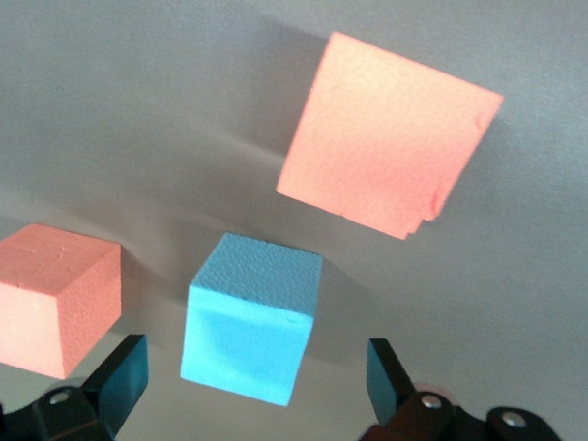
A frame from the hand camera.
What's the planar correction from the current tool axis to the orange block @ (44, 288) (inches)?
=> 4.5 inches left, 0.9 inches up.
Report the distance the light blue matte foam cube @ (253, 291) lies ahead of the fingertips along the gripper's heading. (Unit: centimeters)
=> ~1.8 centimeters.
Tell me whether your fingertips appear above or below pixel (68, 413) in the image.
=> Above.
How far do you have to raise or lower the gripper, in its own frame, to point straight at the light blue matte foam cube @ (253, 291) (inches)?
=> 1.0 inches up.
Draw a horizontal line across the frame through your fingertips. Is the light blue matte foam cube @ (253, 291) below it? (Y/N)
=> N.
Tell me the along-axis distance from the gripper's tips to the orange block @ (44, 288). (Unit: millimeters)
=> ~31 millimeters.
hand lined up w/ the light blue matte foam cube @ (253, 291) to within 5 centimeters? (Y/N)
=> Y.
